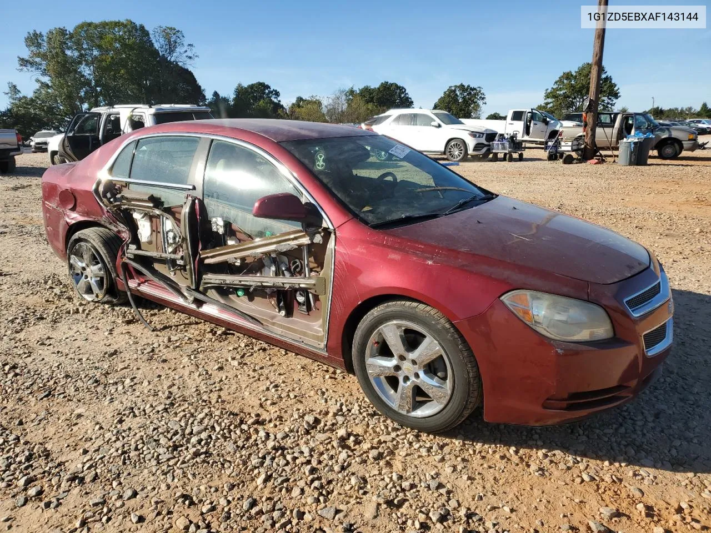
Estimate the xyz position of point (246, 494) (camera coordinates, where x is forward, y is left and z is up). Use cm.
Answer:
(241, 50, -105)

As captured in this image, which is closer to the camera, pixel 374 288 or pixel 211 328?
pixel 374 288

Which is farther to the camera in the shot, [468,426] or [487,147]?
[487,147]

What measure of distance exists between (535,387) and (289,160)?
76.6 inches

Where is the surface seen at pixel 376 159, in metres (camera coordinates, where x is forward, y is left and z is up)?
(3.73, -0.15, 0.76)

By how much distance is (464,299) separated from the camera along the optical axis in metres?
2.52

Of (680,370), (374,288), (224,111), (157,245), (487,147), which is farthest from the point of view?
(224,111)

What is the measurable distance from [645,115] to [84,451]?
79.2 ft

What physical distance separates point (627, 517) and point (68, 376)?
3344mm

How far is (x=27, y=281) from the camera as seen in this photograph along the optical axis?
5.41 m

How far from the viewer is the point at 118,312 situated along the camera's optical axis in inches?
182

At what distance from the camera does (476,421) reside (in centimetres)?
299

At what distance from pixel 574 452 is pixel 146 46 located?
6444 centimetres

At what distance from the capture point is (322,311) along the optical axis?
3098mm

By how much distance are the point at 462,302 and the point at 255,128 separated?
2.03 meters

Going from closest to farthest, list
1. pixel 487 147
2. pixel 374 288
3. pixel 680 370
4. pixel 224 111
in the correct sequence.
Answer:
pixel 374 288 → pixel 680 370 → pixel 487 147 → pixel 224 111

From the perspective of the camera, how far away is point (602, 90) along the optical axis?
2073 inches

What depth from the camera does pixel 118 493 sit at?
7.93 feet

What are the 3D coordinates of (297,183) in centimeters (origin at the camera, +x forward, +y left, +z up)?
(321, 35, 51)

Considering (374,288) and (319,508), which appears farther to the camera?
(374,288)

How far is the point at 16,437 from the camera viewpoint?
2.86m

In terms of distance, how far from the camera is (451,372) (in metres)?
2.63

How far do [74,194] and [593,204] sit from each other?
8.31 metres
